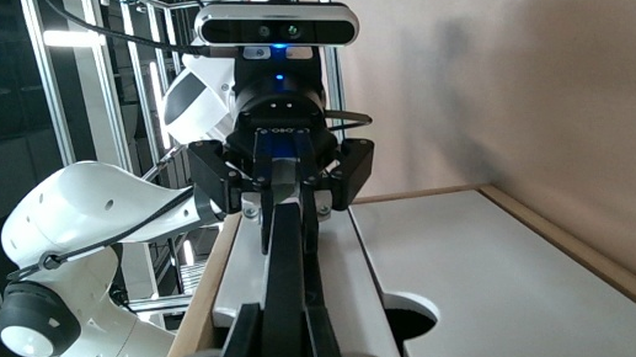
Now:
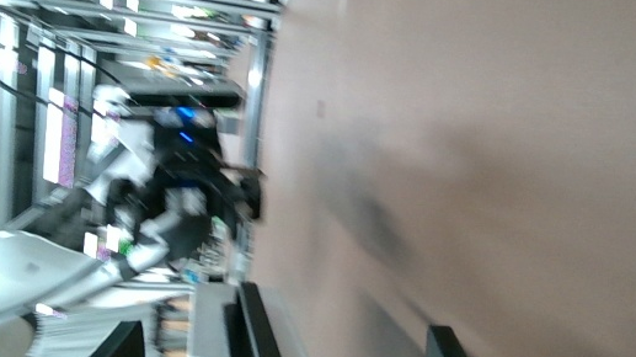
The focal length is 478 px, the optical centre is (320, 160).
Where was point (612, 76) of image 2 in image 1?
out of view
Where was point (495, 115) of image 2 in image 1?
out of view
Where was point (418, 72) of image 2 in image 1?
out of view
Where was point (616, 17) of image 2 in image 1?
out of view
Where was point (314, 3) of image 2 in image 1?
out of view
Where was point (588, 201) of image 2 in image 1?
out of view
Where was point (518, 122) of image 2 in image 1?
out of view
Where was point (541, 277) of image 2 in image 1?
out of view
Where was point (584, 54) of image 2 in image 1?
out of view
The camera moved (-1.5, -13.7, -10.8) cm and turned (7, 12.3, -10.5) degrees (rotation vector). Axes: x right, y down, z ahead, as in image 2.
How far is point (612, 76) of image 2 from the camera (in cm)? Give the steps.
Match in image 1: out of view, so can't triangulate
Depth ≈ 23.4 cm
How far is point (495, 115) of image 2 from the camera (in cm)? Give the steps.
Match in image 1: out of view, so can't triangulate
Depth ≈ 32.7 cm
